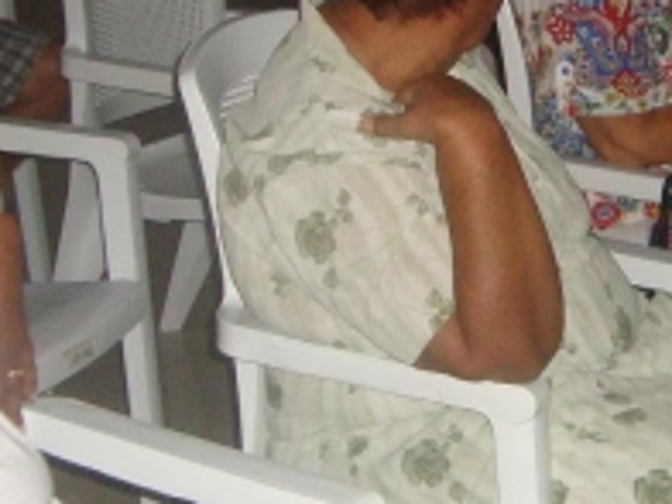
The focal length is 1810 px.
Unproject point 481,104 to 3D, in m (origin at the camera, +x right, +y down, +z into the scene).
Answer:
(0.14, -0.14, 1.73)

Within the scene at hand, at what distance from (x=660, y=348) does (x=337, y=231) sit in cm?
42

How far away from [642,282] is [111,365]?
4.50ft

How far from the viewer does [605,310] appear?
1.91 m

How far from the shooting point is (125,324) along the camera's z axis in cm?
227

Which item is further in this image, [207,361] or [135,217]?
[207,361]

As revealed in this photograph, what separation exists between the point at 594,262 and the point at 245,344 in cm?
38

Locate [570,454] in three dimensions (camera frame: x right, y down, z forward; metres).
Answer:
(0.23, 0.20, 1.80)

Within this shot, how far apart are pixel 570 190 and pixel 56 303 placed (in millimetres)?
650

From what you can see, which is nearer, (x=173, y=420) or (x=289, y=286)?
(x=289, y=286)

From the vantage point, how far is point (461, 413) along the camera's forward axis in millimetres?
1823

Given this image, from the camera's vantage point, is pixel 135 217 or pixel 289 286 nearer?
pixel 289 286

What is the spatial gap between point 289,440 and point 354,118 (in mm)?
371

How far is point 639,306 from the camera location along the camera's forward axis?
1992mm

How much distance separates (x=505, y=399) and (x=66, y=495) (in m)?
1.16

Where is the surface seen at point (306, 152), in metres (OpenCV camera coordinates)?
(-0.03, -0.10, 1.78)

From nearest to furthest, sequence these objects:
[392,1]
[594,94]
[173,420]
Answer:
[392,1] → [594,94] → [173,420]

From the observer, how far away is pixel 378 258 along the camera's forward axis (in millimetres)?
1768

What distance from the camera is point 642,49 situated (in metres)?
2.39

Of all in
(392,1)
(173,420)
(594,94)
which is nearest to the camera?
(392,1)

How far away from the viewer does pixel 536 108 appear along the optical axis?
8.01 feet

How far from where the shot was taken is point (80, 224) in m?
3.00

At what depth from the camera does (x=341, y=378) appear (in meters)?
1.83
